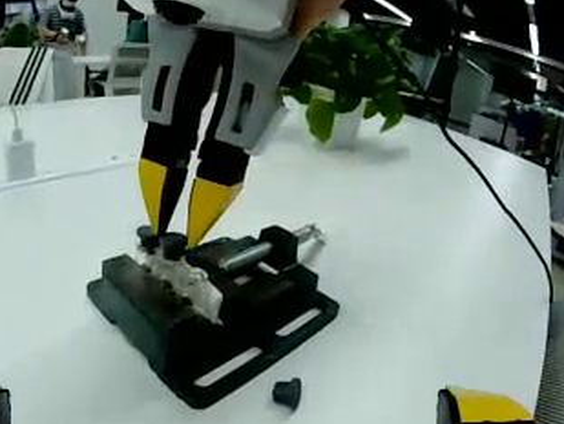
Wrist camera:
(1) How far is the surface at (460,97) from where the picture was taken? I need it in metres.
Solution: 4.988
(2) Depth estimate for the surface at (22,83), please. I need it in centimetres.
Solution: 90.3
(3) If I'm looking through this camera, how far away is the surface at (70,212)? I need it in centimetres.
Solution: 36.6
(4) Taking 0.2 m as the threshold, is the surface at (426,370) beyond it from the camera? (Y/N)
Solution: Y
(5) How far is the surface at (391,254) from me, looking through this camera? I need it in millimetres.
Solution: 414
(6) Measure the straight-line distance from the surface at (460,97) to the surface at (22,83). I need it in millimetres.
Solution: 5430
